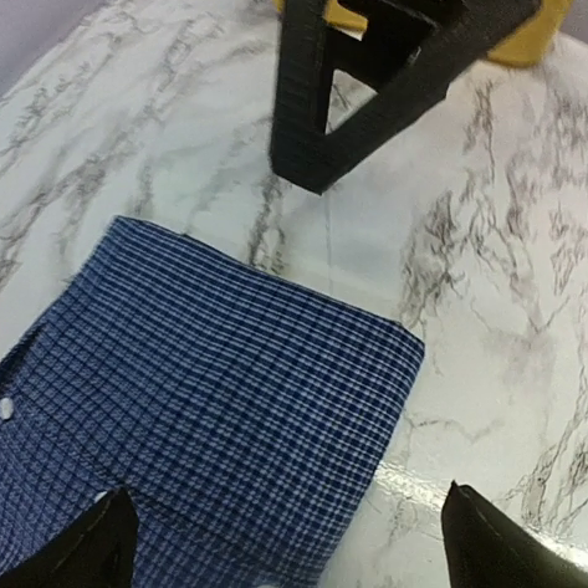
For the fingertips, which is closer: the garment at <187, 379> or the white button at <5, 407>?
My pick is the garment.
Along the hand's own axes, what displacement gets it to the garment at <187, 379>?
Using the gripper's own axes, the move from the fingertips to the garment at <187, 379> is 2.0 inches to the left, 1.4 inches down and 4.2 inches forward.
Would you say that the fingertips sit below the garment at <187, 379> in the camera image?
Yes.
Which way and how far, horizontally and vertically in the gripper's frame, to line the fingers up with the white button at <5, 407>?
Shift 6.4 inches to the left and 2.1 inches down.
